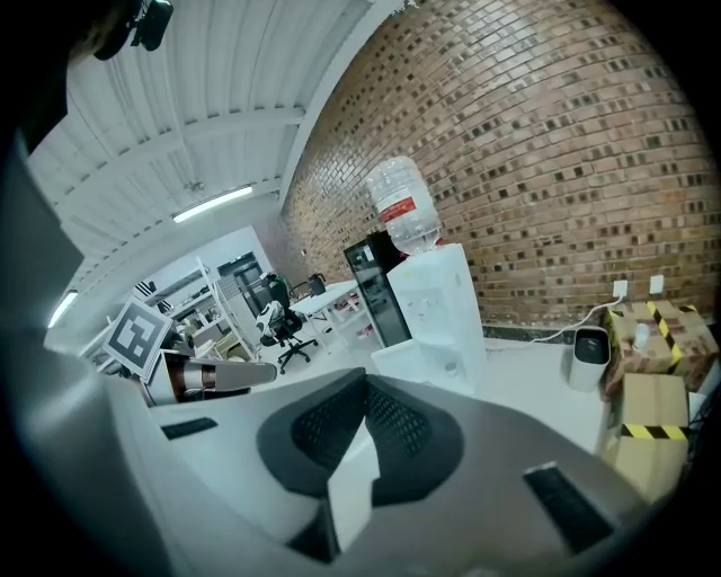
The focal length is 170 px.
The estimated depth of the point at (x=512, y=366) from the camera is 787 millimetres.
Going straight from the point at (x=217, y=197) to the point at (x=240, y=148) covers 693 millimetres.
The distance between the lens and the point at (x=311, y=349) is 2187 millimetres.
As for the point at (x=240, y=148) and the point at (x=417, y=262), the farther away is the point at (x=240, y=148).
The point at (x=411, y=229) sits 668 millimetres from the camera.
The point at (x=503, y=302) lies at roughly 925 millimetres from the camera.
